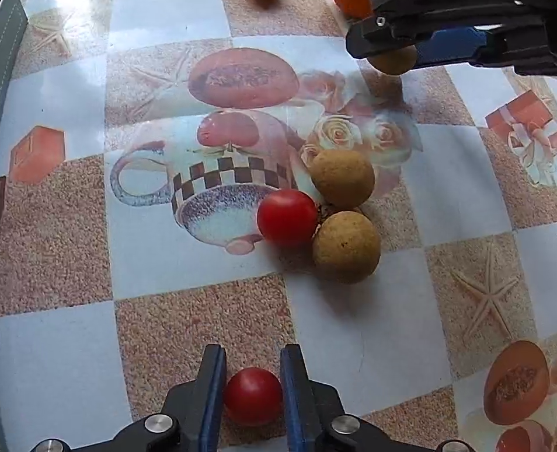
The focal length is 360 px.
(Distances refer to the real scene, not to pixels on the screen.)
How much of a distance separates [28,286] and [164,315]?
59mm

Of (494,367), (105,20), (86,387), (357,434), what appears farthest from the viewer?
(105,20)

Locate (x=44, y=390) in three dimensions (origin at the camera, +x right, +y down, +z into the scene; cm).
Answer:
(-8.8, 6.1, 10.5)

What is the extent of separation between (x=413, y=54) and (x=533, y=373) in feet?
0.572

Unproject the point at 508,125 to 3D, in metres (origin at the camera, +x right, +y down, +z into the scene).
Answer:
(0.149, -0.068, 0.193)

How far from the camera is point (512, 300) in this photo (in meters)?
0.153

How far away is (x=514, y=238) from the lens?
0.165m

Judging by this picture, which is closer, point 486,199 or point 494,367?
point 494,367

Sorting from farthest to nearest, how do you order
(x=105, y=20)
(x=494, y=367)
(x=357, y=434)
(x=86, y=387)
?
(x=105, y=20), (x=494, y=367), (x=86, y=387), (x=357, y=434)

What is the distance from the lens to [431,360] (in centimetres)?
13.5

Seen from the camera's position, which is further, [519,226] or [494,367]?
[519,226]

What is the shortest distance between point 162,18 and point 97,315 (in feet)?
0.526

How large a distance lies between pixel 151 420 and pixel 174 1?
21.1 centimetres

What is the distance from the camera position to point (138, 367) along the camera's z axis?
0.116 meters

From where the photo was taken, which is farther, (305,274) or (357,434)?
(305,274)

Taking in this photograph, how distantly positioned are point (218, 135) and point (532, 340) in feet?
0.610

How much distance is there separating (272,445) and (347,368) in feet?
0.135

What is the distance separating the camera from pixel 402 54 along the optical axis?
0.157 metres

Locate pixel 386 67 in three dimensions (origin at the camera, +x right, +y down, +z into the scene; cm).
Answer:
(5.5, -8.0, 16.4)

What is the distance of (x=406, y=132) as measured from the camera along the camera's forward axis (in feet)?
0.558

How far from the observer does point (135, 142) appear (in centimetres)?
14.4

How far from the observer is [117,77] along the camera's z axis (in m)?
0.153

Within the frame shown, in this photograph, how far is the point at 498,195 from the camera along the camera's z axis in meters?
0.171
